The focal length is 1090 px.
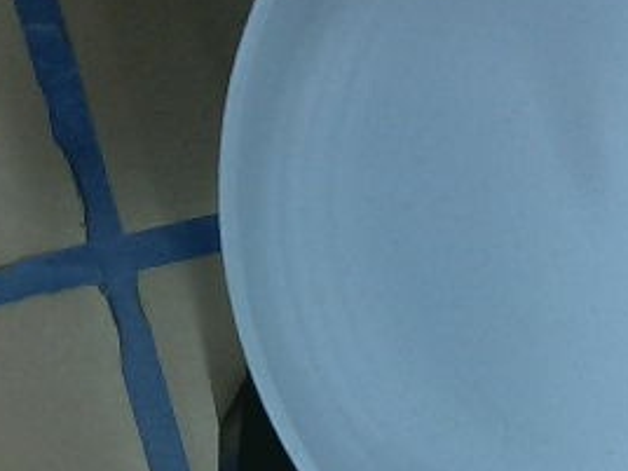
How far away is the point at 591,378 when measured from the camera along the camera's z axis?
0.849 feet

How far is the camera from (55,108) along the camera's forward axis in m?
0.257

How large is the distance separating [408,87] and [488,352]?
6.5 cm

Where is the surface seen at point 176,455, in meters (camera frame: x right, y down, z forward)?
(-0.033, 0.054, 0.272)

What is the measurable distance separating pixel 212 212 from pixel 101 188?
2.6 cm

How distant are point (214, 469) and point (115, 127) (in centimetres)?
8.7

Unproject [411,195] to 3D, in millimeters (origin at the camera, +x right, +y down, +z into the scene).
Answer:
(22, -9, 250)

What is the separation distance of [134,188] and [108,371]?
4.5 cm

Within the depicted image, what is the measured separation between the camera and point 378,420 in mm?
249

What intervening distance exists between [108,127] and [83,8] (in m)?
0.028

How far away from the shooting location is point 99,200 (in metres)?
0.260

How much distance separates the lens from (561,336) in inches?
10.11

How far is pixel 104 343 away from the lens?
0.266 metres

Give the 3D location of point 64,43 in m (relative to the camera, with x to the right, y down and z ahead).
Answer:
(-0.056, -0.044, 0.254)

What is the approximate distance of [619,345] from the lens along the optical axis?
0.259m

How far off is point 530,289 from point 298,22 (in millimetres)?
82

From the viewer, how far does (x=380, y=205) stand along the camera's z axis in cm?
25.0

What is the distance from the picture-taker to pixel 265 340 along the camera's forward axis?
0.238m
